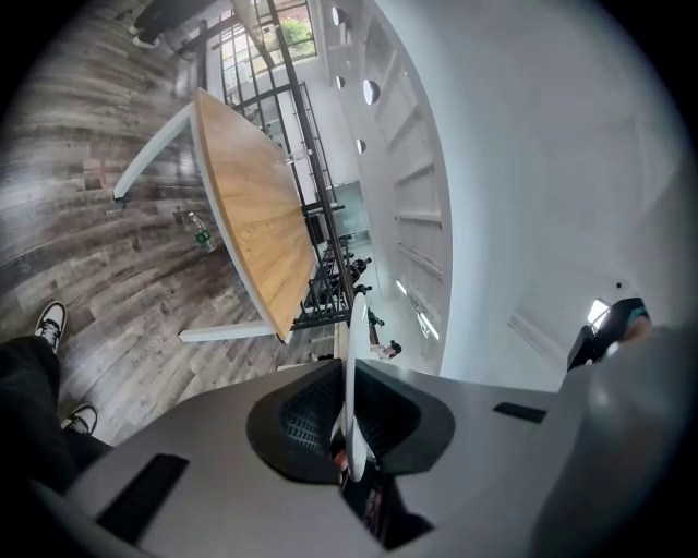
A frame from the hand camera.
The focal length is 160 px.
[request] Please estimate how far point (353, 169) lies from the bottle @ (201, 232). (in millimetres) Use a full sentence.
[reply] Measured in 3D, the distance from point (353, 169) to the bottle @ (201, 232) is 5943 mm.
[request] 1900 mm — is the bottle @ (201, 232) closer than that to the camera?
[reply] Yes
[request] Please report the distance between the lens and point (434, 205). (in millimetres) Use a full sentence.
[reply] Point (434, 205) sits 3592 mm from the camera.
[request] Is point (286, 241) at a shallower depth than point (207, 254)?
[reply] Yes
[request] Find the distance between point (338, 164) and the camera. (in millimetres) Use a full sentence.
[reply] The range from the camera to point (338, 164) is 5315 mm.
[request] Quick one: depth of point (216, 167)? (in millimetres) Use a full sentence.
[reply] Point (216, 167) sits 358 mm from the camera.
